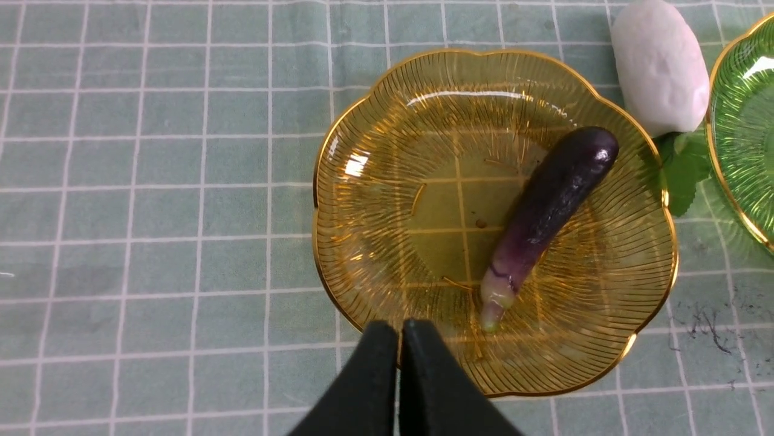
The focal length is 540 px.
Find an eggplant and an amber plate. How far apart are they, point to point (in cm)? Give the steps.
Eggplant: pixel (573, 168), depth ≈ 37.8 cm
Amber plate: pixel (433, 149), depth ≈ 42.0 cm
Gap in the image plane ≈ 9.5 cm
Depth gap = 42.0 − 37.8 = 4.2 cm
Total distance = √(gap in the image plane² + depth gap²) = √(9.5² + 4.2²) = 10.4 cm
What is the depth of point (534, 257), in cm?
37.0
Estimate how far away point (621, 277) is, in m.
0.388
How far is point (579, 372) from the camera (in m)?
0.348
